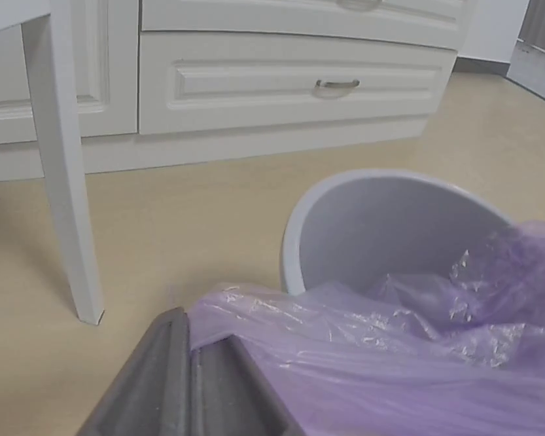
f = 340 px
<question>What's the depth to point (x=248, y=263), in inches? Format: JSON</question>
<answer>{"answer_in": 20.1}</answer>
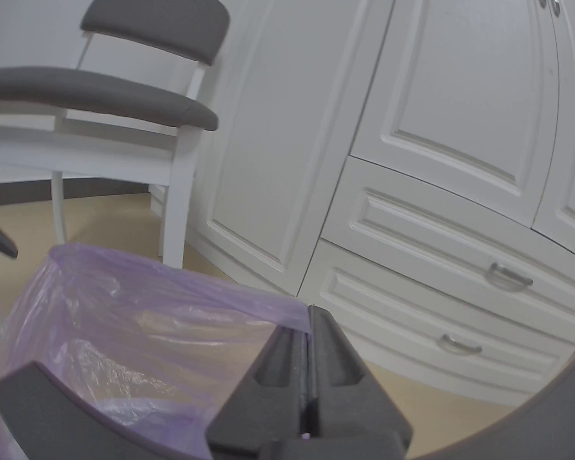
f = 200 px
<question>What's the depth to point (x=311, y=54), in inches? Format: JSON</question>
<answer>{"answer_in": 13.7}</answer>
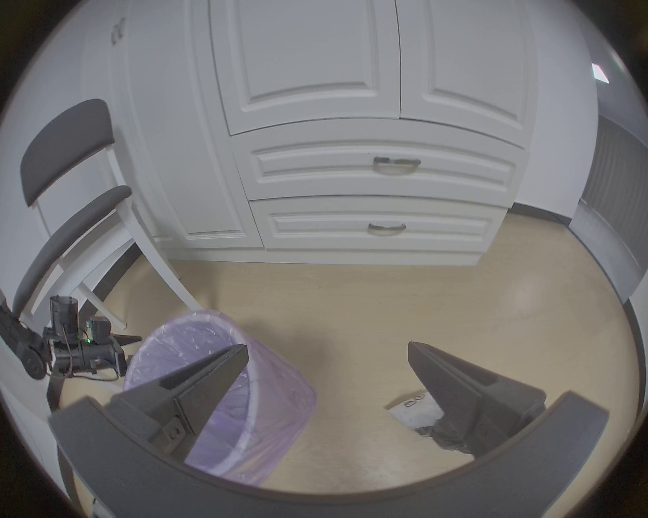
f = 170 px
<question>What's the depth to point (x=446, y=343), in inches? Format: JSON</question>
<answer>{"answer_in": 15.0}</answer>
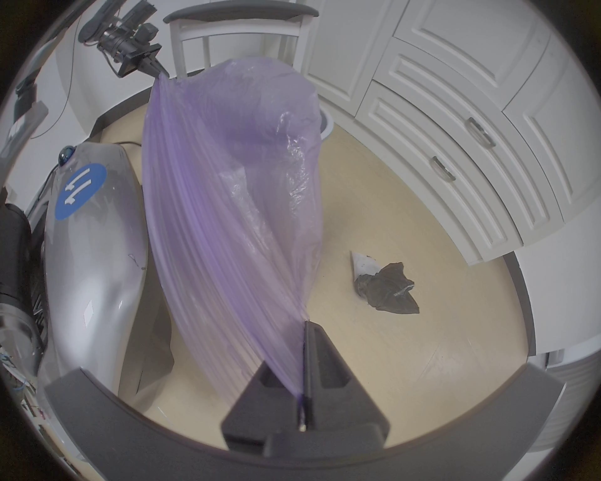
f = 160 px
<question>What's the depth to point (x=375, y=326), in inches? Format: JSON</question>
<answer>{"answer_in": 14.0}</answer>
